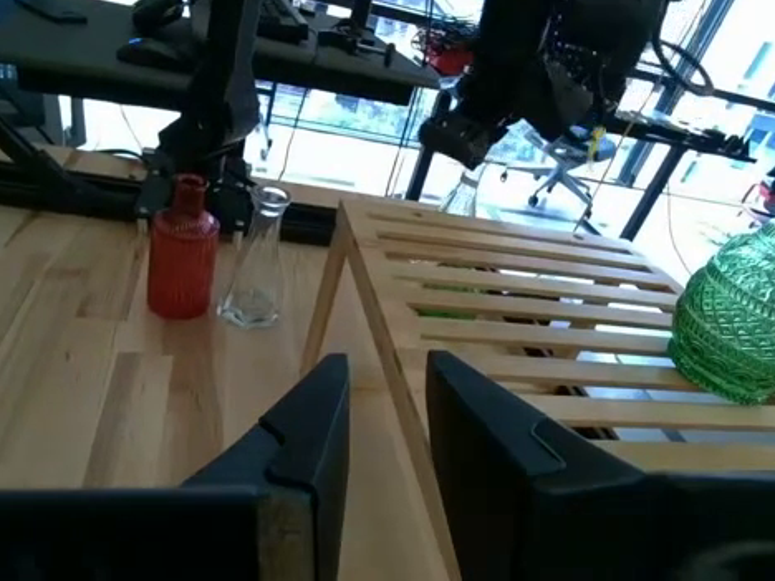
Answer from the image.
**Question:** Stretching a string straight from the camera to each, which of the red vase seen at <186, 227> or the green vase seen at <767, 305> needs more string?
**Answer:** the red vase

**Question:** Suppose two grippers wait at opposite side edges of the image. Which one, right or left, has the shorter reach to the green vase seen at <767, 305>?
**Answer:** right

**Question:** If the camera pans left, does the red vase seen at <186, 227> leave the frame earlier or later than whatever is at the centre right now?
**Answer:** later

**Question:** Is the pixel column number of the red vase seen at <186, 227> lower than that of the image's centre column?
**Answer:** yes

